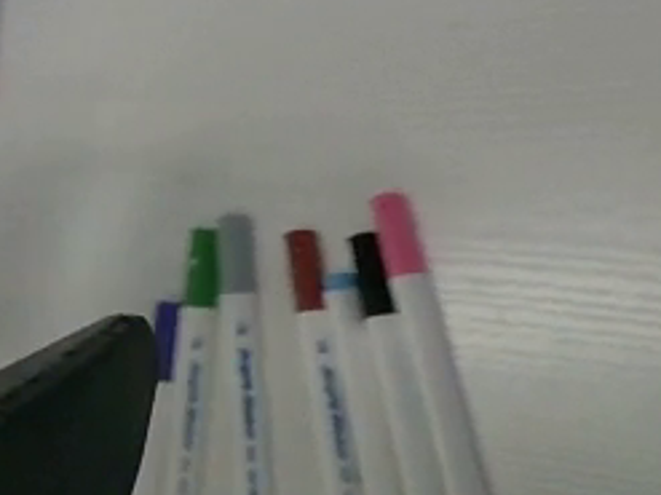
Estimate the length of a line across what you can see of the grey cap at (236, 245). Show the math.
Physical size ~ 2.9 cm
Edge pixels: (236, 215), (236, 292)
Size in pixels = 292 - 215 = 77 px
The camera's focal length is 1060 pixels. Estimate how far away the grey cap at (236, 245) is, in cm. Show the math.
Distance = focal length * physical size / size in pixels = 1060 * 2.9 / 77 = 39.9 cm
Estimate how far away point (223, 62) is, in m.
0.414
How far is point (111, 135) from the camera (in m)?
0.433
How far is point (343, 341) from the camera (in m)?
0.366
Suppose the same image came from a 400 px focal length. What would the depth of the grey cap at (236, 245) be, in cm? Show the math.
Distance = focal length * physical size / size in pixels = 400 * 2.9 / 77 = 15.1 cm
